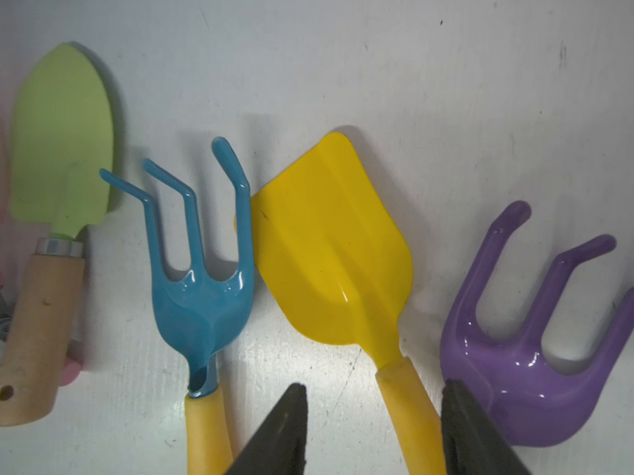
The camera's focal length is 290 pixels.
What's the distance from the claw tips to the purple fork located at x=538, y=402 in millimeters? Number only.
91
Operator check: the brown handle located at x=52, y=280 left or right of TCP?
left
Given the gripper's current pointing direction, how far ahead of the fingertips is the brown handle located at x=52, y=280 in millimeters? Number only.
65
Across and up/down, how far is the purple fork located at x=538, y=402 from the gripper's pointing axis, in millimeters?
right 81 / down 37
